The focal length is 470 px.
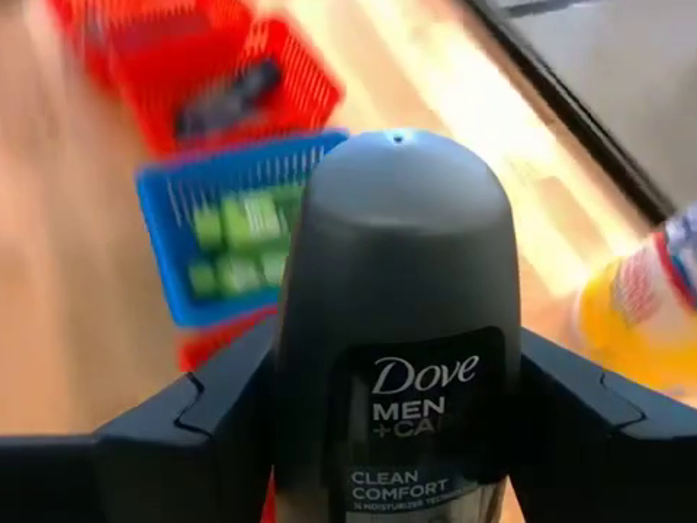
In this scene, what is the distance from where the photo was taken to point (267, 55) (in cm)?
42.0

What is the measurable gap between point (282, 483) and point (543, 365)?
0.165ft

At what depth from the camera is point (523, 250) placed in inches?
15.80

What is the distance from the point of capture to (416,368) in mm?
70

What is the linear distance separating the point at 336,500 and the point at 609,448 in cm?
4.2

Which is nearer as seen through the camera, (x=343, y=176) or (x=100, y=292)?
(x=343, y=176)

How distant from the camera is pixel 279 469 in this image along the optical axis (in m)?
0.085

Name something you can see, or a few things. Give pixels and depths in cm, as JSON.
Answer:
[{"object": "dark grey deodorant stick", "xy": [397, 320], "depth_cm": 6.9}]

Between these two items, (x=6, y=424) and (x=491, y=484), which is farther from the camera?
(x=6, y=424)

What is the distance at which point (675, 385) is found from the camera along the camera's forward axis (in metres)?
0.308

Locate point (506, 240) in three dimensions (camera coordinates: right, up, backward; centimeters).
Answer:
(2.5, 0.3, -7.6)

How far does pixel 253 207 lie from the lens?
1.037 ft

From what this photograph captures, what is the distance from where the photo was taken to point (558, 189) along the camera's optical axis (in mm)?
441

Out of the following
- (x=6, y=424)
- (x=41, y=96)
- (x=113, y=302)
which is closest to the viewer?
(x=6, y=424)

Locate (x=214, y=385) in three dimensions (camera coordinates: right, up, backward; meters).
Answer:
(-0.020, -0.019, -0.071)

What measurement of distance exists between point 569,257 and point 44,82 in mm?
479

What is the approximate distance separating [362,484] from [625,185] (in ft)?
1.540

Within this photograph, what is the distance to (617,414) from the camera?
0.204 feet
